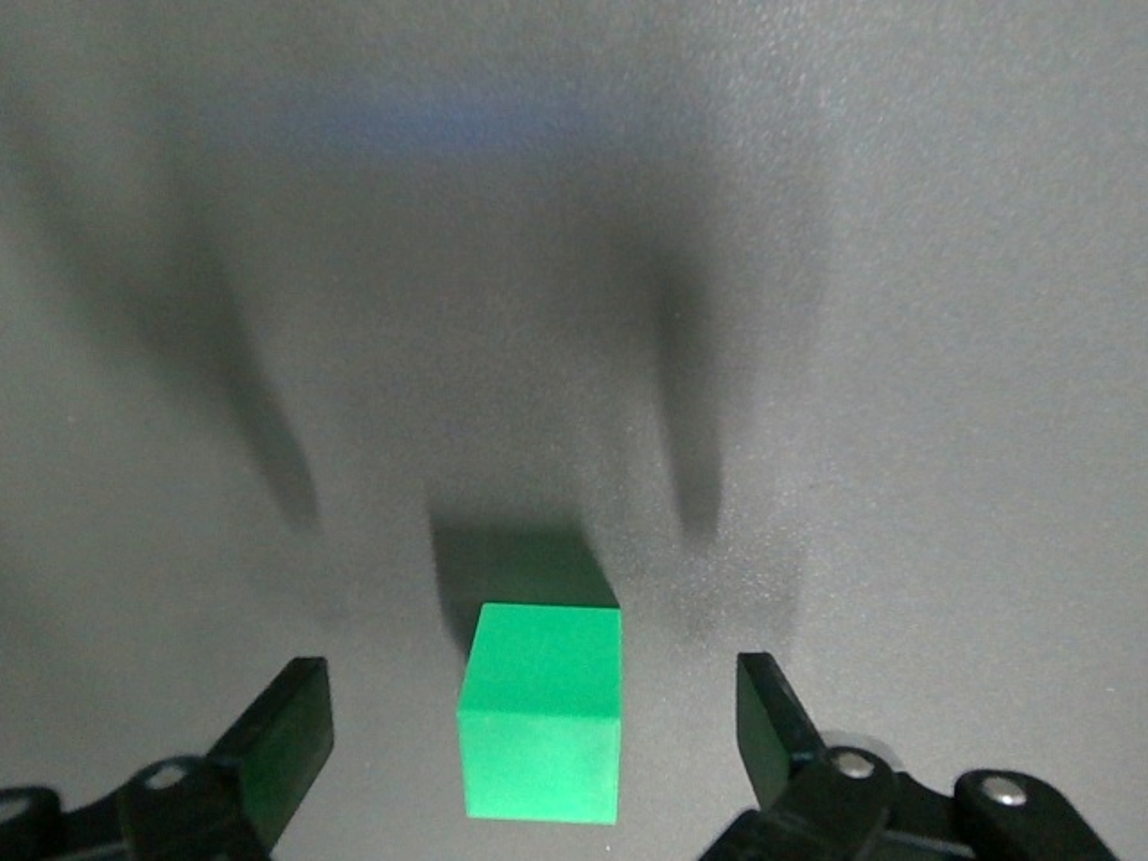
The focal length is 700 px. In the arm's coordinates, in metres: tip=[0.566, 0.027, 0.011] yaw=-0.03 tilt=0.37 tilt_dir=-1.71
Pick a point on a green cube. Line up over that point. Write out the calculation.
Green cube: at (544, 736)
Spot straight below the gripper: (535, 701)
Error right in the picture: about 0.004 m
Error up in the picture: about 0.006 m, after correcting for the viewing angle (in raw pixels, the point is below the landing spot)
Picture right, in the arm's axes = (cos(yaw), sin(yaw)) = (cos(-0.03), sin(-0.03)) = (1.000, -0.030)
Picture up, in the arm's axes = (-sin(yaw), cos(yaw)) = (0.030, 1.000)
Move = error right * picture right + error up * picture up = 0.004 * (1.000, -0.030) + 0.006 * (0.030, 1.000) = (0.004, 0.006) m
Goal = tip + move = (0.566, 0.027) + (0.004, 0.006) = (0.570, 0.033) m
Distance to move = sqrt(0.004^2 + 0.006^2) = 0.007 m
Lined up to begin with (within 0.02 m)? 0.007 < 0.02, so yes
